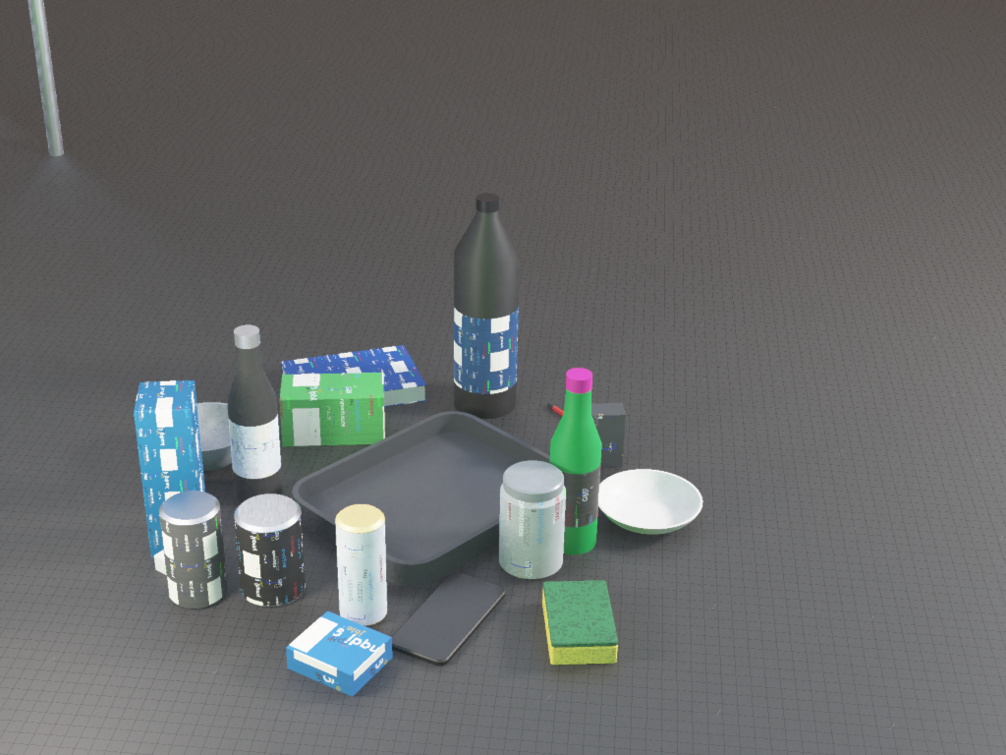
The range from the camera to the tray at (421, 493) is 1.89 metres.
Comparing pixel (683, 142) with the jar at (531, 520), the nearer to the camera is the jar at (531, 520).
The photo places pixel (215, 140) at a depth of 3.00 metres.
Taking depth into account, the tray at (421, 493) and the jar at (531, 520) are 0.24 metres apart.
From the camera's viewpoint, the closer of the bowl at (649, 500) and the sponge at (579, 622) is the sponge.
